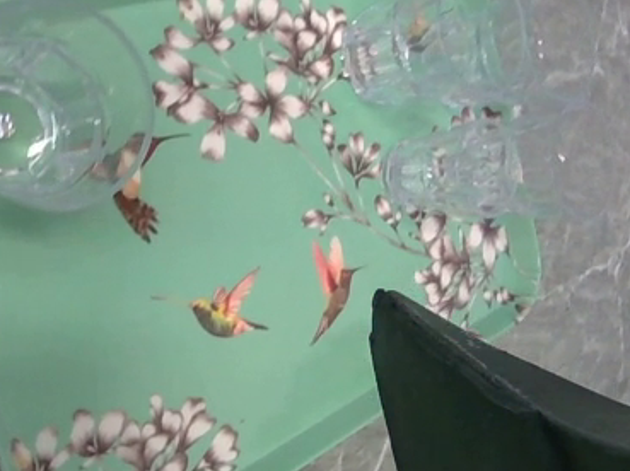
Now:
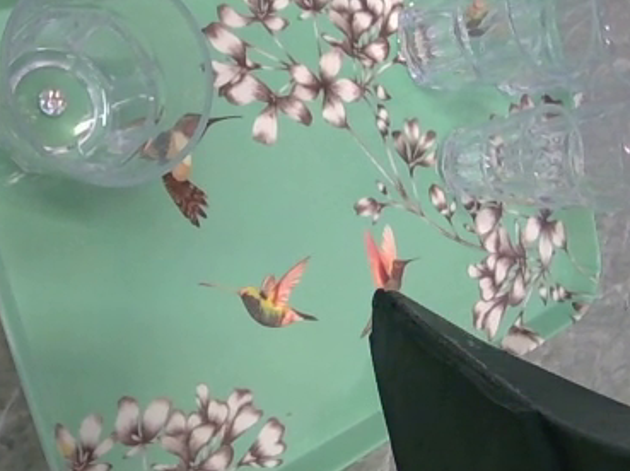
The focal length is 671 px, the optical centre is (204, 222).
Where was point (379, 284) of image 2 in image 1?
[328, 292]
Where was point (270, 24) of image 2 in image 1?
[217, 45]
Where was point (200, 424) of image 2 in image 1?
[155, 433]
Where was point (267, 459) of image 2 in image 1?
[221, 465]
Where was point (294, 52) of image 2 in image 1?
[240, 71]
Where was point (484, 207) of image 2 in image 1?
[428, 215]
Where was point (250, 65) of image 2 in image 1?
[197, 85]
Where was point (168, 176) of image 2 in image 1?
[118, 194]
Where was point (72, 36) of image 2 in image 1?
[21, 61]
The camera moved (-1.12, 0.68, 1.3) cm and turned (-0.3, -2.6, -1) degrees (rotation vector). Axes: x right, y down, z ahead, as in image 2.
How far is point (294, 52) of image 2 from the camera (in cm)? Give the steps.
Match in image 1: (240, 71)
Lens distortion: small
With the camera's turn undone = (240, 71) rotated by (0.3, 2.6, 1) degrees = (273, 68)
Parallax in x = 273 - 294 = -21 px
Pixels from centre = 273 - 204 = 69 px
Depth = (focal length · move right - pixels from centre · move ahead) / parallax = (671 · (-1.12) - 69 · 1.3) / (-21) = (-751.52 - 89.7) / (-21) = -841.22 / (-21) = 40.1 cm
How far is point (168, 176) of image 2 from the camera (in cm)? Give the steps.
Match in image 1: (118, 194)
Lens distortion: small
With the camera's turn undone = (118, 194) rotated by (0.3, 2.6, 1) degrees = (149, 189)
Parallax in x = 149 - 168 = -19 px
Pixels from centre = 149 - 204 = -55 px
Depth = (focal length · move right - pixels from centre · move ahead) / parallax = (671 · (-1.12) - (-55) · 1.3) / (-19) = (-751.52 - (-71.5)) / (-19) = -680.02 / (-19) = 35.8 cm
